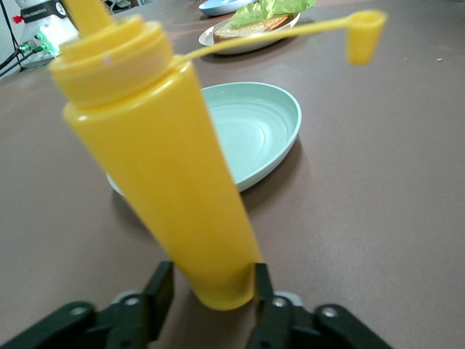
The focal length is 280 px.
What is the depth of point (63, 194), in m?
0.31
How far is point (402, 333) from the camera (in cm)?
13.6
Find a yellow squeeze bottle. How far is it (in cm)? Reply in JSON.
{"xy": [136, 109], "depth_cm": 8.7}
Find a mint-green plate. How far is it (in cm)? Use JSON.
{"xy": [256, 115], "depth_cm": 31.1}
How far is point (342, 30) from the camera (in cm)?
46.4
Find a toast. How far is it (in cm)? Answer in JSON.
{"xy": [225, 33], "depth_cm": 55.2}
